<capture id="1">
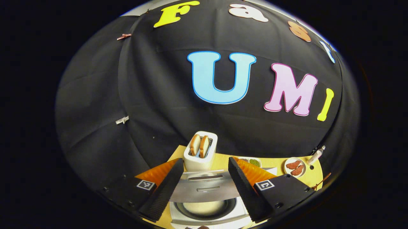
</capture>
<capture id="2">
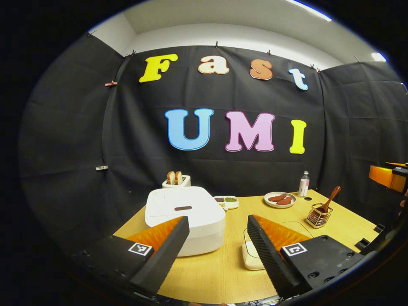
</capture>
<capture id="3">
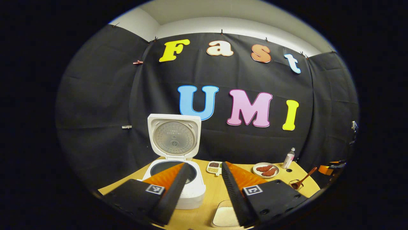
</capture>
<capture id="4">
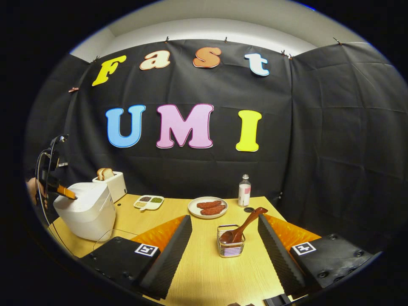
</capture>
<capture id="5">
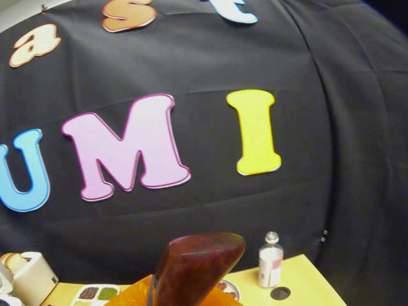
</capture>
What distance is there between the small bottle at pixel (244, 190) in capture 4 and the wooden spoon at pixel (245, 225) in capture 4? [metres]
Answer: About 0.331 meters.
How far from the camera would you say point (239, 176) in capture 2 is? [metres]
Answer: About 0.859 meters.
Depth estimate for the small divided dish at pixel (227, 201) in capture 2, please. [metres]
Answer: About 0.726 meters.
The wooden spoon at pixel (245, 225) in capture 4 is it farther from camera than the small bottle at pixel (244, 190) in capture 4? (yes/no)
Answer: No.
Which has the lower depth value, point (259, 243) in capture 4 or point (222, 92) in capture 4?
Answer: Point (259, 243) in capture 4.
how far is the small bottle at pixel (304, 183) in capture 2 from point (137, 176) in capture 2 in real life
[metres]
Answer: About 1.152 meters.
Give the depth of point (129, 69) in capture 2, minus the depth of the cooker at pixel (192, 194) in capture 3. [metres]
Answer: 0.640 meters.
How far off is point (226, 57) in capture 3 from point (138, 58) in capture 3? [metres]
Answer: About 0.898 meters.
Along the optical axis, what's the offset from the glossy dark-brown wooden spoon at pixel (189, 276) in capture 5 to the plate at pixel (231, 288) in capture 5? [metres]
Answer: About 0.371 meters.
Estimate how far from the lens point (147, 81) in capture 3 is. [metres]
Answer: About 0.802 meters.
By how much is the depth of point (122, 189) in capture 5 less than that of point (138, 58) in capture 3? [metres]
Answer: 0.164 meters.
